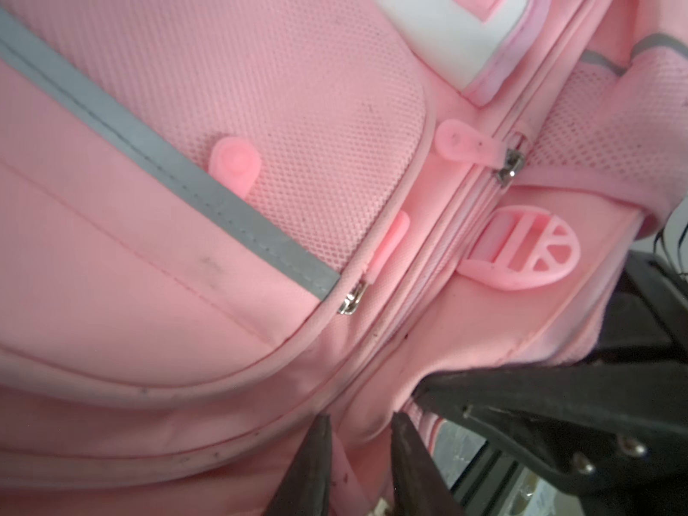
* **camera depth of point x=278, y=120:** 8.5 cm
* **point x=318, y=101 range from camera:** 8.8 cm
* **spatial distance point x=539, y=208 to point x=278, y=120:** 9.4 cm
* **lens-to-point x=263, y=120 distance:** 8.4 cm
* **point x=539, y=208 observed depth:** 10.1 cm
